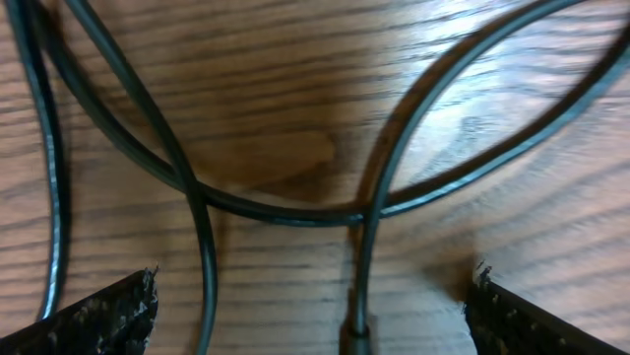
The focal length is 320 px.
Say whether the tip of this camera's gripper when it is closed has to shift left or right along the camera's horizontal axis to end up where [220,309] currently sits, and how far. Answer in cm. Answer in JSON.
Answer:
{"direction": "left", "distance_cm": 3.3}

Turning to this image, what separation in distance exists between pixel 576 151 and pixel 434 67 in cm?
4.5

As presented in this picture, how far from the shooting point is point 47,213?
11.1cm

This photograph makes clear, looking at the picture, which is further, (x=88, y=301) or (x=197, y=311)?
(x=197, y=311)

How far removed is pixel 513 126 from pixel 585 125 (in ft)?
0.06

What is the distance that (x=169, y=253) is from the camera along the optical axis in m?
0.11

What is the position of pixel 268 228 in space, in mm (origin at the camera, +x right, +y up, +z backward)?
(-15, -16, -103)

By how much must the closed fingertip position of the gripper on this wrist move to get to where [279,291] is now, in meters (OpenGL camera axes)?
(-0.012, -0.005, -0.014)

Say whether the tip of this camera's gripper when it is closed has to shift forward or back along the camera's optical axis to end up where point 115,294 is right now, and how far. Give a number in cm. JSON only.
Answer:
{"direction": "back", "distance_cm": 1.8}

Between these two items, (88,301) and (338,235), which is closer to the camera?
(88,301)

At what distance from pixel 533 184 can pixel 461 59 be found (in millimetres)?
41

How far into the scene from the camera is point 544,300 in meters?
0.10

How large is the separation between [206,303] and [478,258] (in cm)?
9.0

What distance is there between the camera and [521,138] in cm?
8.6

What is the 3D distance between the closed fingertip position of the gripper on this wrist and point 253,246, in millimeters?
25

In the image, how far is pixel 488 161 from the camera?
0.290 feet

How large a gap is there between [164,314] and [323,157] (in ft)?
0.27

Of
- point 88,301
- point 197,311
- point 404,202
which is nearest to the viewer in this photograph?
point 88,301

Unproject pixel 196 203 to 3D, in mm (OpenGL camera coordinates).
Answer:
(-37, -8, -98)

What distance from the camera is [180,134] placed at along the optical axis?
9.7cm

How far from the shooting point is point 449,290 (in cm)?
10.2

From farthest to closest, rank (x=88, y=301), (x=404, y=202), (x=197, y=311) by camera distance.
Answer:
(x=197, y=311) > (x=404, y=202) > (x=88, y=301)

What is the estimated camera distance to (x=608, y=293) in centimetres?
9.6

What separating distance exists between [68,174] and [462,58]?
0.414ft

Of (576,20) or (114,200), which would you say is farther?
(114,200)

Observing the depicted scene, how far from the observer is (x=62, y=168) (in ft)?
0.34

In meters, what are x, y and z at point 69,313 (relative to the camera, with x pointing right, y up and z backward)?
(-0.053, -0.029, -0.068)
